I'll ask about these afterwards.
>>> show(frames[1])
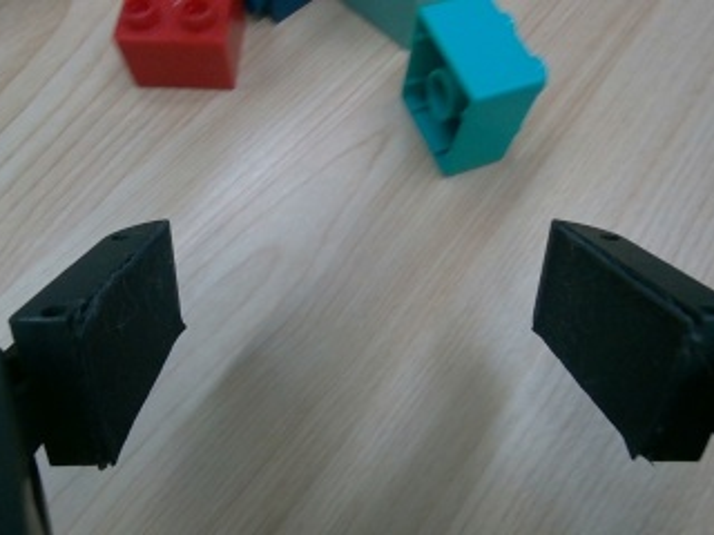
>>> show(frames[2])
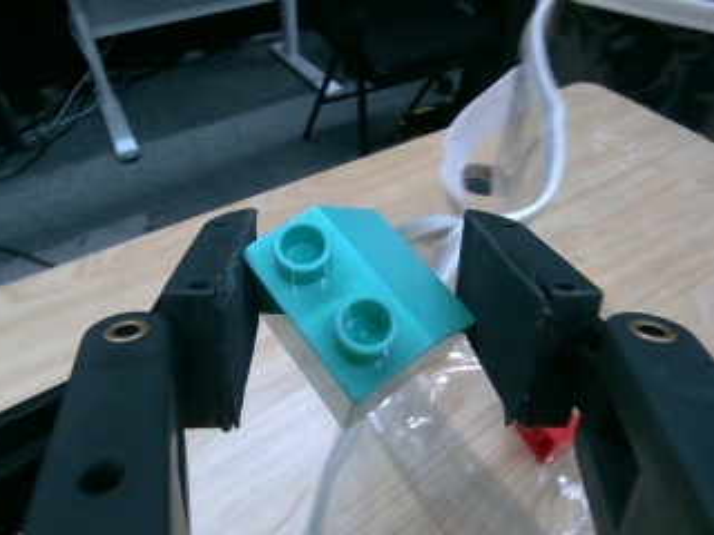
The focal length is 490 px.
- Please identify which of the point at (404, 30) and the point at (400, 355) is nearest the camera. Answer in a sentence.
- Between the point at (400, 355) and the point at (404, 30), the nearer to the camera turns out to be the point at (400, 355).
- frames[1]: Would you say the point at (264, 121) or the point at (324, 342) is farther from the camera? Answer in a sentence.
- Depth comparison of the point at (264, 121) and the point at (324, 342): the farther is the point at (264, 121).
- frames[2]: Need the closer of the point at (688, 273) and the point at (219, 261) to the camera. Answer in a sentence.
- In the depth comparison of the point at (688, 273) and the point at (219, 261), the closer one is the point at (219, 261).
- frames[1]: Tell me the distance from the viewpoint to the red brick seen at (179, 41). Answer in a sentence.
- In camera coordinates, the red brick seen at (179, 41) has a depth of 13.1 cm.
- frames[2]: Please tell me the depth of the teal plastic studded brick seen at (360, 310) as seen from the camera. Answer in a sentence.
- The estimated depth of the teal plastic studded brick seen at (360, 310) from the camera is 9.1 cm.
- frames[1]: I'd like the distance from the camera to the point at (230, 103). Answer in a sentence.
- The point at (230, 103) lies at roughly 14.6 cm from the camera.
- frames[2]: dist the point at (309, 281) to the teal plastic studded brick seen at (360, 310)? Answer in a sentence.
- A straight line from the point at (309, 281) to the teal plastic studded brick seen at (360, 310) would be 1.1 cm long.
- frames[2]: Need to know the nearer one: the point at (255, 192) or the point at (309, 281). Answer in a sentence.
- From the camera's viewpoint, the closer of the point at (255, 192) and the point at (309, 281) is the point at (309, 281).
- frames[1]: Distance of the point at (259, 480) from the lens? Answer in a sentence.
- The z-distance from the camera to the point at (259, 480) is 10.6 cm.
